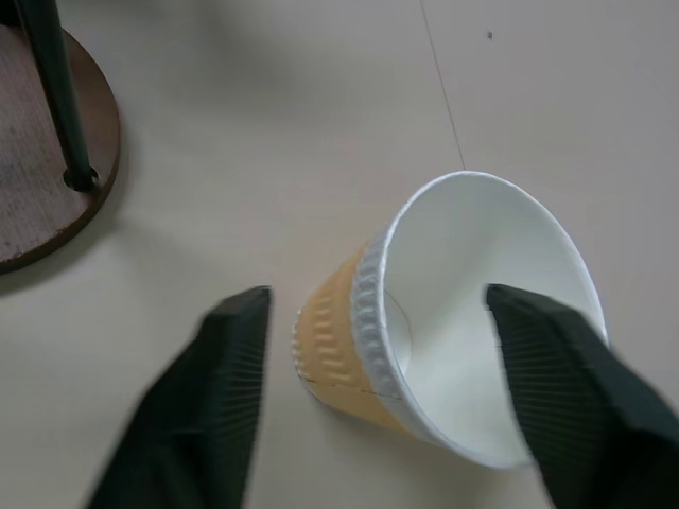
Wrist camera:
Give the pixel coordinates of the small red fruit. can't see any small red fruit
Depth reading at the paper cups near <349, 349>? No need to be exact. Write numbers in words. one hundred twenty-two millimetres
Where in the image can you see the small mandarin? no small mandarin visible
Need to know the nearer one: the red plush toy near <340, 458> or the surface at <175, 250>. red plush toy not found
